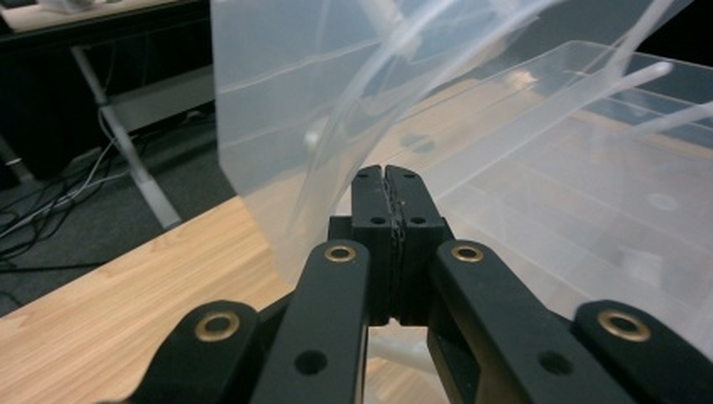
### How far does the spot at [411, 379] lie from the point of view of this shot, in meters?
0.272 meters

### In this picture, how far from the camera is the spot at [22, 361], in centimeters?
29.8 centimeters

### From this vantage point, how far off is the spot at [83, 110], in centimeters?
158.2 centimeters

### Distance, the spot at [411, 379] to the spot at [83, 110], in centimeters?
188.0 centimeters

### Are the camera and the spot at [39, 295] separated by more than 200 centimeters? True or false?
false

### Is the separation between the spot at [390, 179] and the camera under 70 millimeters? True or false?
false

